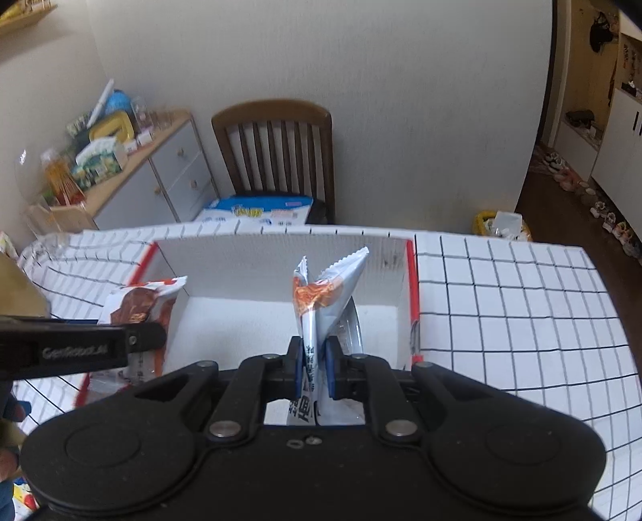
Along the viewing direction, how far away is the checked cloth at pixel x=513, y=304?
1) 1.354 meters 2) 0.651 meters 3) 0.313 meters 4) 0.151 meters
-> 3
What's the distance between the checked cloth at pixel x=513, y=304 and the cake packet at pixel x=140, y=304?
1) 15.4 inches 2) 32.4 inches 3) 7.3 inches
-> 1
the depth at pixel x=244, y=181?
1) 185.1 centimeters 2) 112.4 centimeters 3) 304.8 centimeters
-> 2
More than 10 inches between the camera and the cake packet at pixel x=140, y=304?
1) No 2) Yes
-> 1
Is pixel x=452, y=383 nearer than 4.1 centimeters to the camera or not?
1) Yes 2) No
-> 2
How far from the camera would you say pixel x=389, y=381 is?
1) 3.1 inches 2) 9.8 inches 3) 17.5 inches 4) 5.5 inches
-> 1
